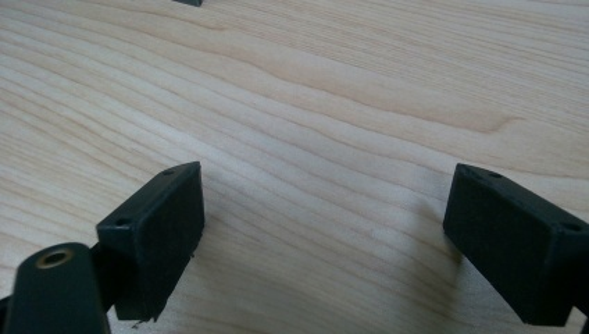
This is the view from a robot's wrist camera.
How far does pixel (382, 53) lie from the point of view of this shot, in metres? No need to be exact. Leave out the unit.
0.14
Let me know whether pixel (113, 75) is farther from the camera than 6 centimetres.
Yes
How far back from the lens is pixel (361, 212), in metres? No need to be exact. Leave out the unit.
0.10
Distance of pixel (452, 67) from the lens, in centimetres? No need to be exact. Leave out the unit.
13
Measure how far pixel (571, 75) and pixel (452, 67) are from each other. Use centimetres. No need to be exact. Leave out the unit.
5
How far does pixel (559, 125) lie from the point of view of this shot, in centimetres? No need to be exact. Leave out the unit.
12
